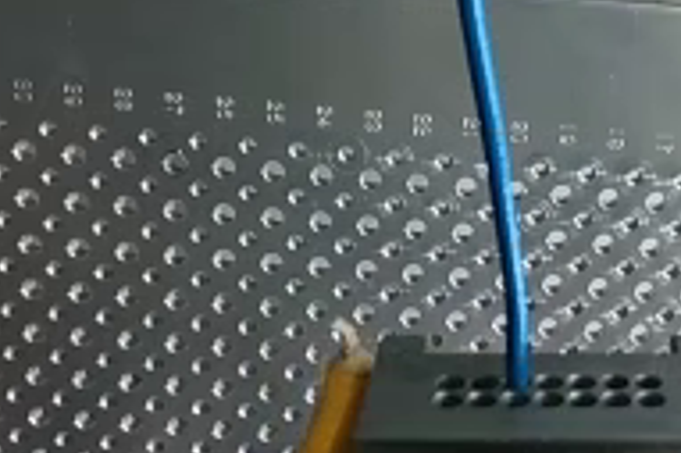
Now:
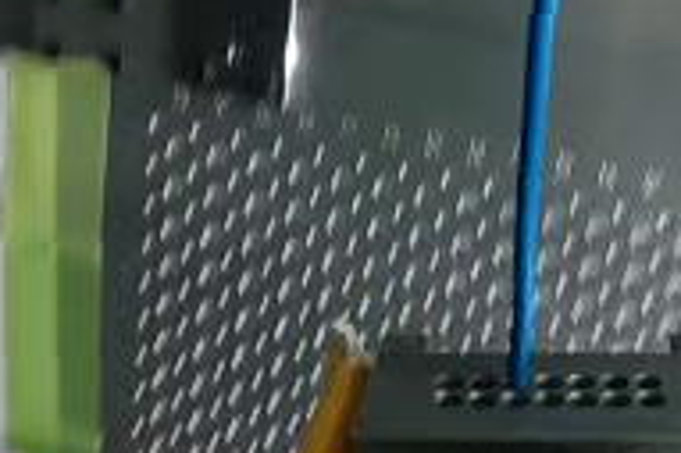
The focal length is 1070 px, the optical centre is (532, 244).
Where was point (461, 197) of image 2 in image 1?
[120, 150]
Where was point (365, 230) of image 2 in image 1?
[15, 199]
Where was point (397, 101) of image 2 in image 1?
[26, 48]
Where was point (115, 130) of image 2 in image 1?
out of view
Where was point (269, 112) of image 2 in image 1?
out of view
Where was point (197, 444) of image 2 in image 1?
out of view
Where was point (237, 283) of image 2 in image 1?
out of view
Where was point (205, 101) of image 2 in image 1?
out of view
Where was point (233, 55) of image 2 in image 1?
out of view
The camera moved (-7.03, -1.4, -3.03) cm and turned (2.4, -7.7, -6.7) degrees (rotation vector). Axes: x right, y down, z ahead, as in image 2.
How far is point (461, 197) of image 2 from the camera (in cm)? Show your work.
Match in image 1: (120, 150)
Lens distortion: small
Corrected for the turn = (120, 150) rotated by (-2.4, 7.7, 6.7) degrees = (289, 161)
Disparity in x = 289 - 461 = -172 px
Pixels from centre = 289 - 532 = -243 px
Depth = (focal length · move right - pixels from centre · move ahead) / disparity = (1070 · (-7.03) - (-243) · (-3.03)) / (-172) = (-7522.1 - 736.29) / (-172) = -8258.39 / (-172) = 48.0 cm
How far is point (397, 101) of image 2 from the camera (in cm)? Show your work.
Match in image 1: (26, 48)
Lens distortion: small
Corrected for the turn = (26, 48) rotated by (-2.4, 7.7, 6.7) degrees = (217, 56)
Disparity in x = 217 - 397 = -180 px
Pixels from centre = 217 - 532 = -315 px
Depth = (focal length · move right - pixels from centre · move ahead) / disparity = (1070 · (-7.03) - (-315) · (-3.03)) / (-180) = (-7522.1 - 954.45) / (-180) = -8476.55 / (-180) = 47.1 cm
